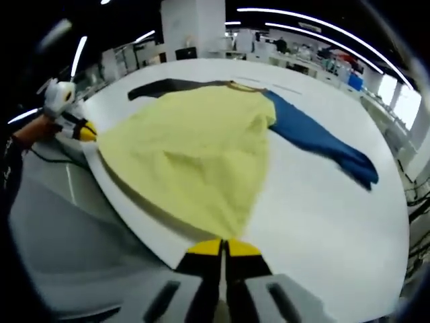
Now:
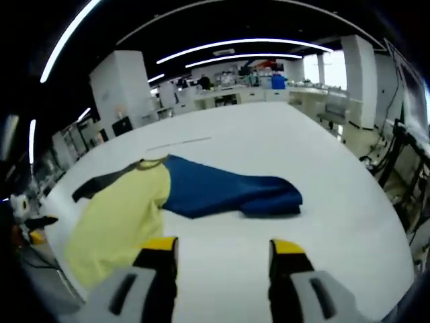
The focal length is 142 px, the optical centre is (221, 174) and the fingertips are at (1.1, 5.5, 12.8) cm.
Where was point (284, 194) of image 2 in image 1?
[367, 169]
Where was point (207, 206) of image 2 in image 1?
[316, 145]
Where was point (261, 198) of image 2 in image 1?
[353, 163]
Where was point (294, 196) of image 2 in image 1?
[373, 174]
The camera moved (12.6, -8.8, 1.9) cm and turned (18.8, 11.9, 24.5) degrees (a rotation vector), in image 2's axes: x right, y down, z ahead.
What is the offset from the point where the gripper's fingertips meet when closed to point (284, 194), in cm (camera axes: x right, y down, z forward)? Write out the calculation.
Match in image 1: (367, 169)
Lens distortion: too large to triangulate
Depth by eye: about 20.6 cm
Right of the camera: about 10.0 cm
Down from the camera: about 3.1 cm
Offset = (right, down, depth) - fingertips = (10.0, 3.1, 20.6) - (1.1, 5.5, 12.8) = (8.9, -2.4, 7.8) cm
Between the fingers? no
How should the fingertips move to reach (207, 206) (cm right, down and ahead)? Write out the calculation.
Match in image 1: (316, 145)
Lens distortion: too large to triangulate
Depth by eye: about 23.3 cm
Right of the camera = (x - centre x) * depth / focal length = (207 - 221) * 23.3 / 142 = -2.3 cm
Down from the camera = (y - centre y) * depth / focal length = (206 - 174) * 23.3 / 142 = 5.3 cm
Offset = (right, down, depth) - fingertips = (-2.3, 5.3, 23.3) - (1.1, 5.5, 12.8) = (-3.4, -0.2, 10.5) cm
Between the fingers? no
